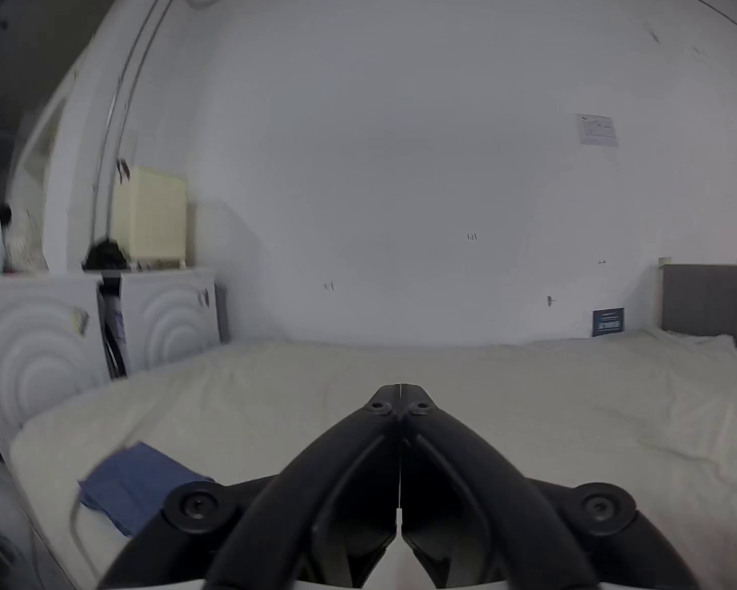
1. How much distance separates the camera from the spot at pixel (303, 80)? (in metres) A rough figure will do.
Looks like 0.88 metres.
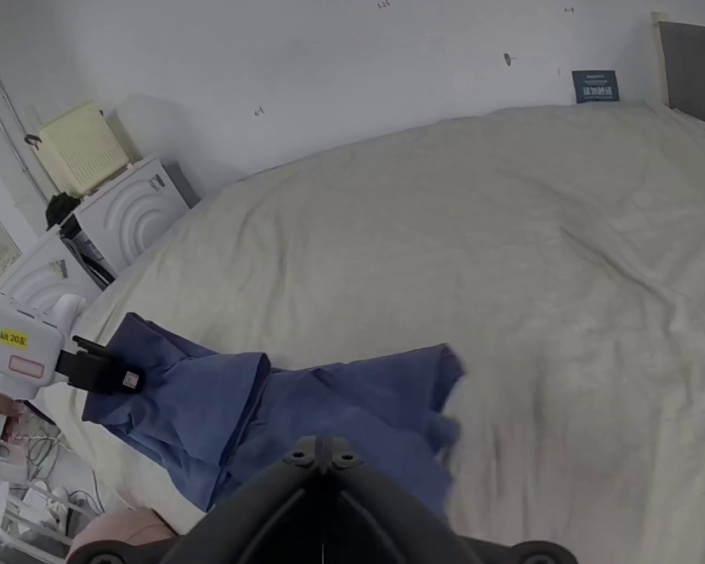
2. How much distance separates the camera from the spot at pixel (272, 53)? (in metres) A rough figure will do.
Looks like 0.97 metres.
